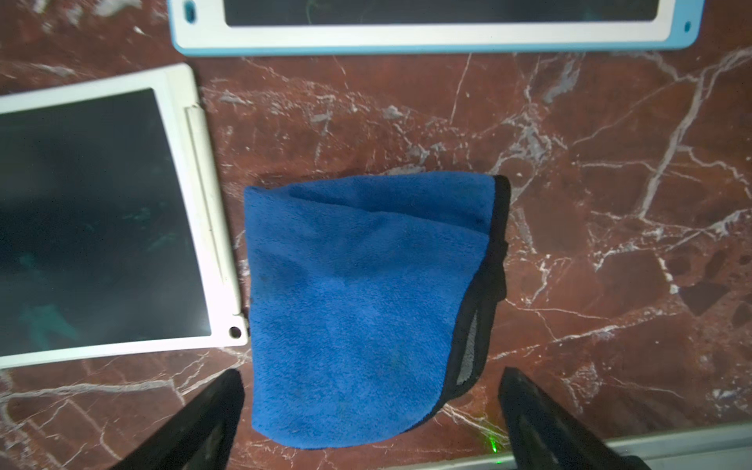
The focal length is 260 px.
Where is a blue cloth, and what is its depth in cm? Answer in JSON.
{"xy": [366, 250], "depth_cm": 14.3}
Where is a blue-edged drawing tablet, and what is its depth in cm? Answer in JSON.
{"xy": [215, 26], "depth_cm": 14.1}
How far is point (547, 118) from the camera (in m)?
0.156
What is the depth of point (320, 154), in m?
0.158
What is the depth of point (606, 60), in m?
0.151
